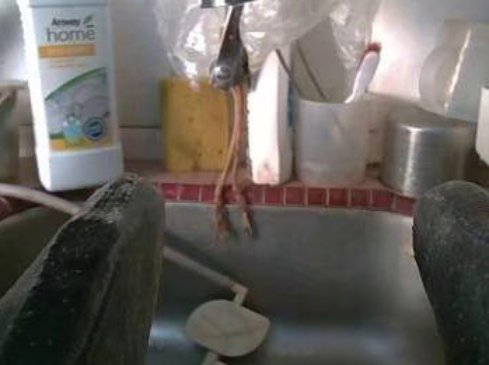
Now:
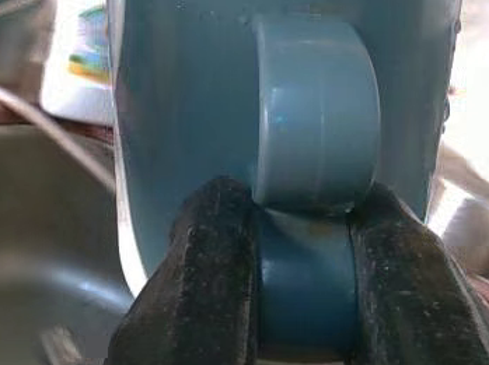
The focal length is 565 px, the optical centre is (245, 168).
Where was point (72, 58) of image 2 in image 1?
[51, 137]
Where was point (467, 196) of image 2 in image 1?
[428, 131]
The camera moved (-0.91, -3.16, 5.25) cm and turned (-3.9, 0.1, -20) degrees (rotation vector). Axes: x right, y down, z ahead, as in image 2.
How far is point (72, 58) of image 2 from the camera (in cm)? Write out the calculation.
In image 1: (51, 137)
Lens distortion: small
Corrected for the turn = (51, 137) rotated by (3.9, -0.1, 20) degrees = (77, 33)
Disparity in y = 33 - 58 = -25 px
Pixels from centre = 33 - 168 = -135 px
Depth = (focal length * move down - pixels from centre * move ahead) / disparity = (565 * (-3.16) - (-135) * 5.25) / (-25) = (-1785.4 - (-708.75)) / (-25) = -1076.65 / (-25) = 43.1 cm
